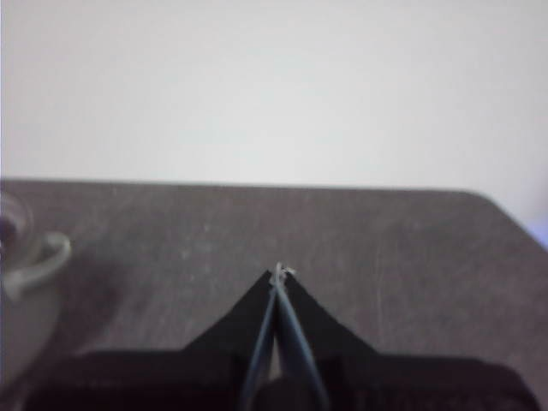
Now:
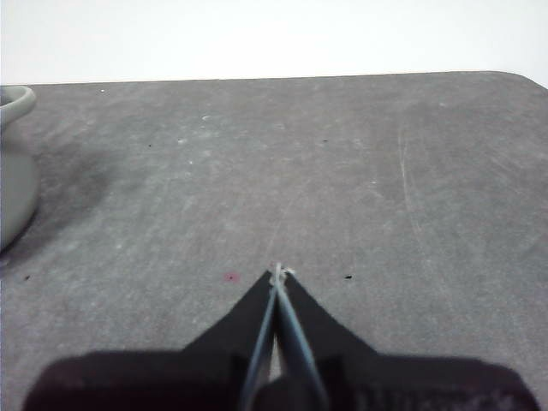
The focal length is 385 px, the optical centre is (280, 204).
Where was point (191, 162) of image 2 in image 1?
[192, 278]
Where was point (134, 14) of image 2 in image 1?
[151, 129]
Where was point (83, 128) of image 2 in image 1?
[96, 233]
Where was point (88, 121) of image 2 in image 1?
[101, 226]
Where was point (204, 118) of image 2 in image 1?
[206, 228]
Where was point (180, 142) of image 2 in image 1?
[183, 255]
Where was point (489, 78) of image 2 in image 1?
[459, 198]
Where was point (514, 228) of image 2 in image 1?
hidden
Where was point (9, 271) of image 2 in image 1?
hidden
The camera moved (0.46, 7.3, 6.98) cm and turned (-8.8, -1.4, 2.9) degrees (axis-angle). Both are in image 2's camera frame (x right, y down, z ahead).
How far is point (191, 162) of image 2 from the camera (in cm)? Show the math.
Same point in image 1: (192, 278)
Lens distortion: small
With the camera's turn undone = (192, 278) rotated by (8.8, 1.4, -2.9) degrees = (206, 222)
Shift in y = 222 - 162 = 60 px
Pixels from centre = 222 - 204 = 18 px
Depth = (focal length * move down - pixels from centre * move ahead) / shift = (385 * 7.3 - 18 * 6.98) / 60 = (2810.5 - 125.64) / 60 = 2684.86 / 60 = 44.7 cm
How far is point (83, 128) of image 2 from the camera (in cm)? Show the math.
Same point in image 1: (96, 233)
Lens distortion: small
With the camera's turn undone = (96, 233) rotated by (8.8, 1.4, -2.9) degrees = (108, 183)
Shift in y = 183 - 128 = 55 px
Pixels from centre = 183 - 204 = -21 px
Depth = (focal length * move down - pixels from centre * move ahead) / shift = (385 * 7.3 - (-21) * 6.98) / 55 = (2810.5 - (-146.58)) / 55 = 2957.08 / 55 = 53.8 cm
